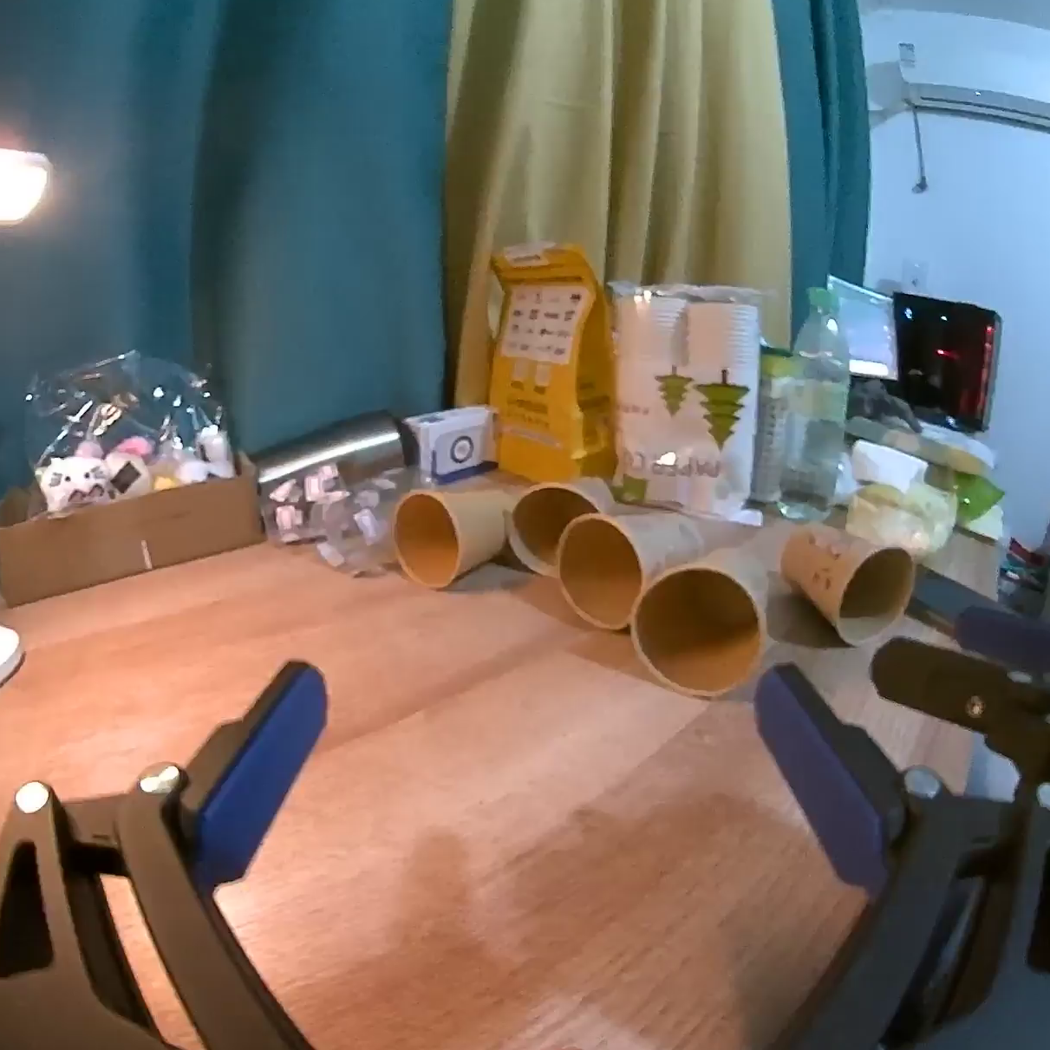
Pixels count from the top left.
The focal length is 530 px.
The separate cup @ (x=446, y=530) lies at roughly 385 millimeters from the camera.
Measured from the camera, the paper cup @ (x=879, y=577) is 321 millimeters away.
The real-world width of the separate cup @ (x=446, y=530) is close to 82 millimeters.
The vector from the separate cup @ (x=446, y=530) to the paper cup @ (x=879, y=577) has a length of 318 millimeters.
